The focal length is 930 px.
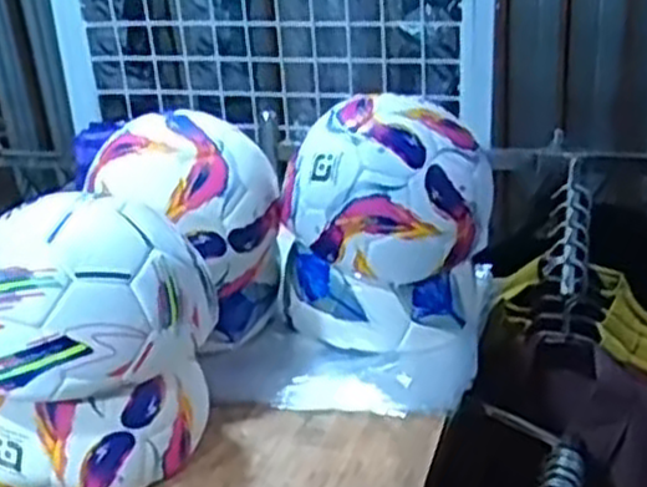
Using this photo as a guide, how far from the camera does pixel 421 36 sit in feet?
4.156

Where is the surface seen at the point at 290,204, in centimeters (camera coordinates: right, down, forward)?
(-3.3, -3.8, 93.9)

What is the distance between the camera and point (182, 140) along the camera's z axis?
2.988 ft

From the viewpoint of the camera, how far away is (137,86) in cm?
141.2

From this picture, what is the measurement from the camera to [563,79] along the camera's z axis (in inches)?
93.81

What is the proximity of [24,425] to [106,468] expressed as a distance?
0.243 ft

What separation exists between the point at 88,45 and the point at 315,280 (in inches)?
25.69

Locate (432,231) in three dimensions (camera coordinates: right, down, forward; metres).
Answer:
(0.103, -0.011, 0.876)

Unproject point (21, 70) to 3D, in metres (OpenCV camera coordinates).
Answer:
(-0.876, -0.499, 2.787)

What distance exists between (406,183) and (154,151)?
246mm

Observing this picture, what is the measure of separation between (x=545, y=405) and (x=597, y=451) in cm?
8.3

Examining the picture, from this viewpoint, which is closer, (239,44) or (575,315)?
(575,315)

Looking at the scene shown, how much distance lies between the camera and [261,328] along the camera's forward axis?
1014 millimetres

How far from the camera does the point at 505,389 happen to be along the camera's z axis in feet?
3.490

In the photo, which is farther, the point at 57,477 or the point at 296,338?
the point at 296,338

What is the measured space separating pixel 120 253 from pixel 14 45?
2.225 metres

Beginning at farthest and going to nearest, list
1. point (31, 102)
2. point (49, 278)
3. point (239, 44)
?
1. point (31, 102)
2. point (239, 44)
3. point (49, 278)

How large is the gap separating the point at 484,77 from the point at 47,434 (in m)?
0.803

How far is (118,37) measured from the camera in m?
1.389

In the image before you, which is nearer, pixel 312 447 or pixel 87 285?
pixel 87 285

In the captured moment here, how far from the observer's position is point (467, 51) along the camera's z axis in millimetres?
1257

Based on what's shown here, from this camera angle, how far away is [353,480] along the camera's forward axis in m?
0.777

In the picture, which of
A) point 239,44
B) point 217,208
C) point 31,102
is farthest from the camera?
point 31,102
